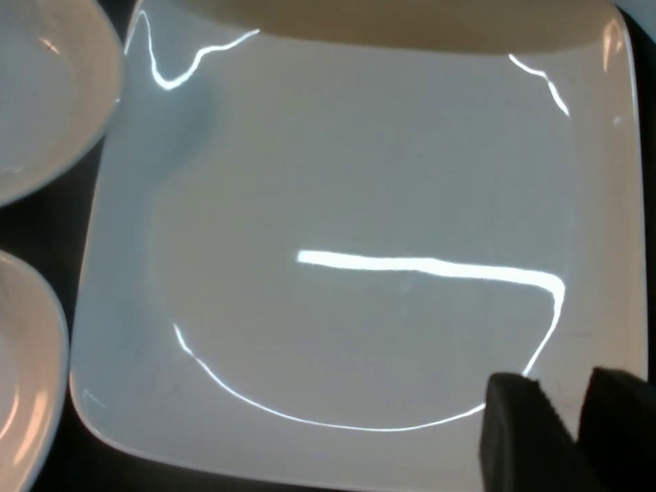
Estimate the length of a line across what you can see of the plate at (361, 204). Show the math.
Actual size ≈ 24.8 cm
Edges: (86, 246), (644, 246)
Size in pixels = 644 - 86 = 558 px
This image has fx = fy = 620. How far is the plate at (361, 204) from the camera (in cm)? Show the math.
Depth = focal length · actual size / size in pixels = 620 · 24.8 / 558 = 27.6 cm
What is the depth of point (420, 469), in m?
0.260
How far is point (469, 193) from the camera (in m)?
0.292
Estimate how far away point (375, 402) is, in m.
0.268
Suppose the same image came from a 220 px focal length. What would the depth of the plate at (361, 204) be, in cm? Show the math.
Depth = focal length · actual size / size in pixels = 220 · 24.8 / 558 = 9.8 cm
